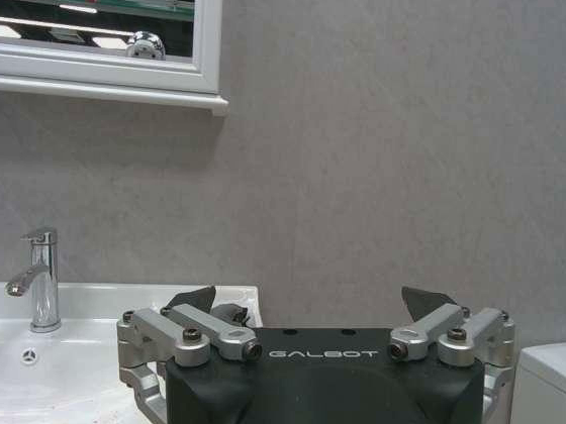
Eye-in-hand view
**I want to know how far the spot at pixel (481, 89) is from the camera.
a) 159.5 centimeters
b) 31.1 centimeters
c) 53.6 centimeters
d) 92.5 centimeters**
d

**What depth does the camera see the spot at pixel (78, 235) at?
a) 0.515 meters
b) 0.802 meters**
b

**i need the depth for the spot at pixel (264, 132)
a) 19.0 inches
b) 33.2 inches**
b

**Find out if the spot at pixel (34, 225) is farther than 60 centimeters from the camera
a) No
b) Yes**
b

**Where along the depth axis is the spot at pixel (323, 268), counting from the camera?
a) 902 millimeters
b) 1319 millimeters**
a

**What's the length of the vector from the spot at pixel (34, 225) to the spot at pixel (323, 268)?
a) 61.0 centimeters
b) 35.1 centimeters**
a

